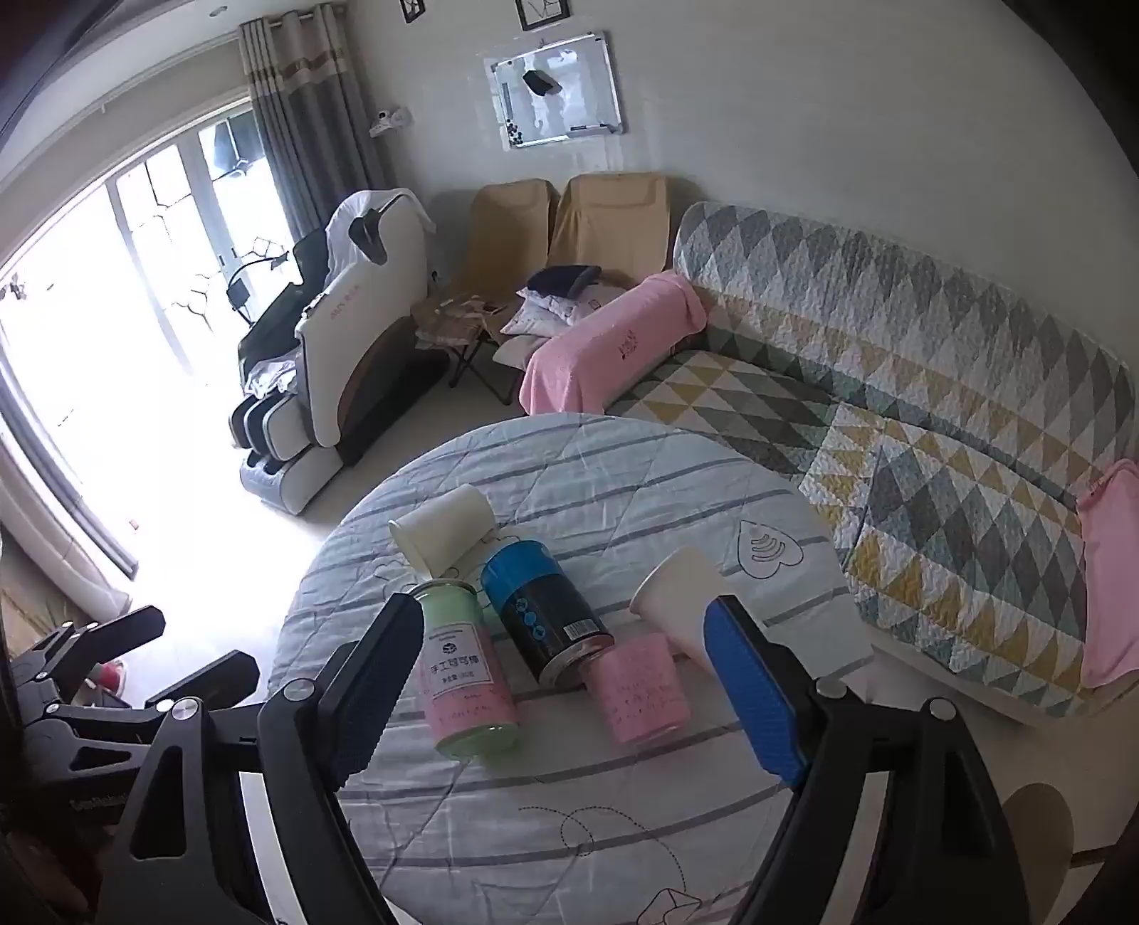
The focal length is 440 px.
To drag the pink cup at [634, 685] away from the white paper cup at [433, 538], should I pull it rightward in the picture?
yes
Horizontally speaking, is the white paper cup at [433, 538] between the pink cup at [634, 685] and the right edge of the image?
no
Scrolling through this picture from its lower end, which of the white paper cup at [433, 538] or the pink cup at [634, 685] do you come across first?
the pink cup
